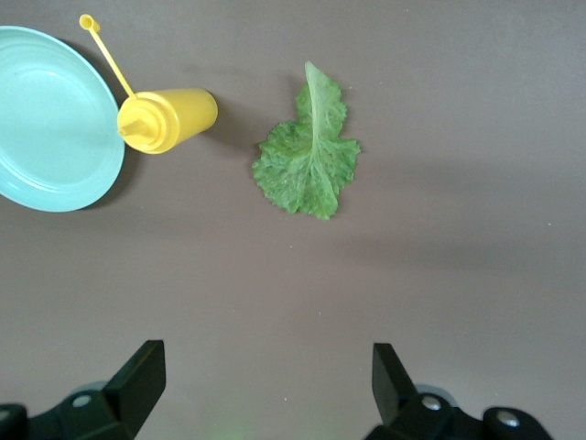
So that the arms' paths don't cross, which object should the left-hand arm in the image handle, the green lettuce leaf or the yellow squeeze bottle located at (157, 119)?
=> the yellow squeeze bottle
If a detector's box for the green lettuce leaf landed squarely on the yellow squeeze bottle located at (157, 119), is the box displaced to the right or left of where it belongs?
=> left
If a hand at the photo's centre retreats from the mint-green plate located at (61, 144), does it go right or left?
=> right
